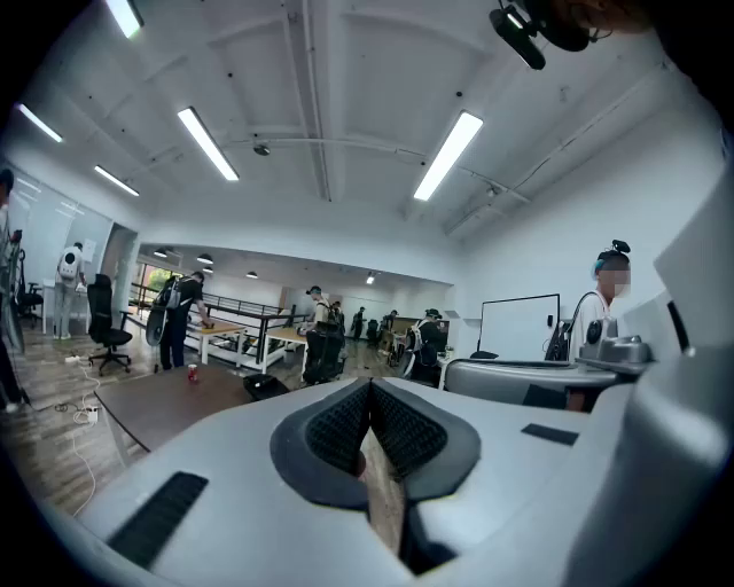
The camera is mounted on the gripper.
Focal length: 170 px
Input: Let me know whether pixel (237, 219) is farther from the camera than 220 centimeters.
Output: Yes.
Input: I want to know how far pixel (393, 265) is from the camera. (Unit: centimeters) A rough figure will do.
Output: 306 centimeters.
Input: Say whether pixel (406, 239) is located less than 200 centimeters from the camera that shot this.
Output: No.
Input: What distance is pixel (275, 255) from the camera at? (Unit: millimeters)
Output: 2847 millimeters.
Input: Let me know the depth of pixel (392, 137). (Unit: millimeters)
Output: 1682 millimeters.
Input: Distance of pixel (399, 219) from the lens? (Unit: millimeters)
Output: 3170 millimeters.
